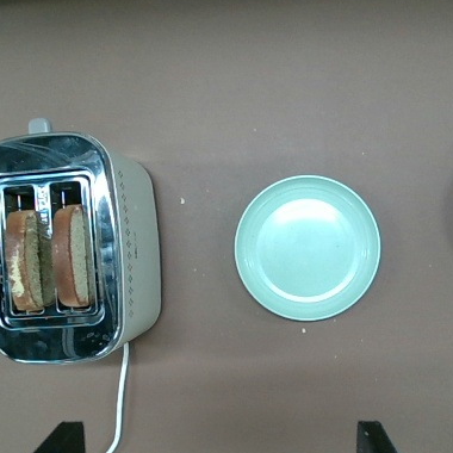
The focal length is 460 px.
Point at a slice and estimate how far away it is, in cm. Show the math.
Position in the image: (69, 224)
Opposite edges: (66, 206), (74, 306)
Span in pixels = sqrt((74 - 66)^2 + (306 - 206)^2) = 100 px
Actual span ≈ 10.1 cm
Distance from the camera = focal length * actual span / span in pixels = 460 * 10.1 / 100 = 46.5 cm
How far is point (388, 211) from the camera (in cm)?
64.6
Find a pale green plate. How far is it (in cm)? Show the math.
Position in the image: (308, 240)
Opposite edges: (307, 175), (307, 320)
Span in pixels = 320 - 175 = 145 px
Actual span ≈ 19.8 cm
Distance from the camera = focal length * actual span / span in pixels = 460 * 19.8 / 145 = 62.8 cm
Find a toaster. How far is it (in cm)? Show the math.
Position in the image: (45, 171)
Opposite edges: (64, 132), (74, 361)
Span in pixels = sqrt((74 - 64)^2 + (361 - 132)^2) = 229 px
Actual span ≈ 24.5 cm
Distance from the camera = focal length * actual span / span in pixels = 460 * 24.5 / 229 = 49.2 cm
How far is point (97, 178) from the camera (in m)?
0.487
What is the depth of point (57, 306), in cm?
49.3
